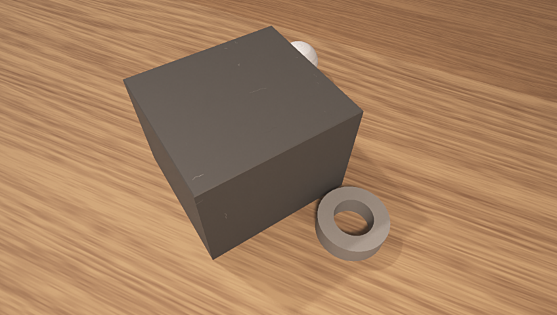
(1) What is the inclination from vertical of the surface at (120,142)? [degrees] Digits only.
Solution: 90
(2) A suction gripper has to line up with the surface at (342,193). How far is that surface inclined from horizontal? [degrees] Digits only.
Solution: 0
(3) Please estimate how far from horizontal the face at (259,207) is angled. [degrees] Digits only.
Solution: 90
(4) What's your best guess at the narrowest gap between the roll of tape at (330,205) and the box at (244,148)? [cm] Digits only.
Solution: 0.8
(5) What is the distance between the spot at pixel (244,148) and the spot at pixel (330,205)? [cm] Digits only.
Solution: 10.1
